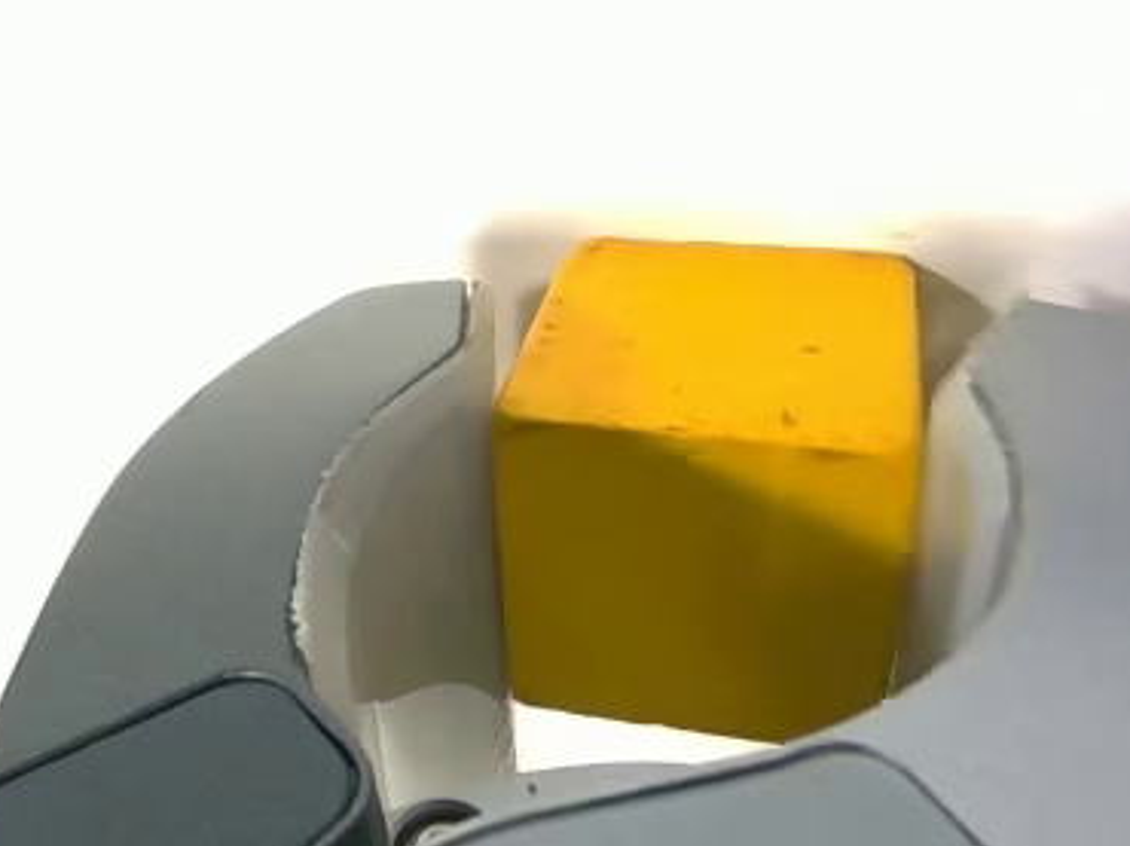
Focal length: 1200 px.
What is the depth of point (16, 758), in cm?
7.1
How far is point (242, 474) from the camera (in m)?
0.09
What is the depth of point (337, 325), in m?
0.11
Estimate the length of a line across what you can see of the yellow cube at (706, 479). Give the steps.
Actual size ≈ 5.4 cm
Endpoints: (695, 728), (717, 246)
Size in pixels = √((717 - 695)² + (728 - 246)²) = 483 px
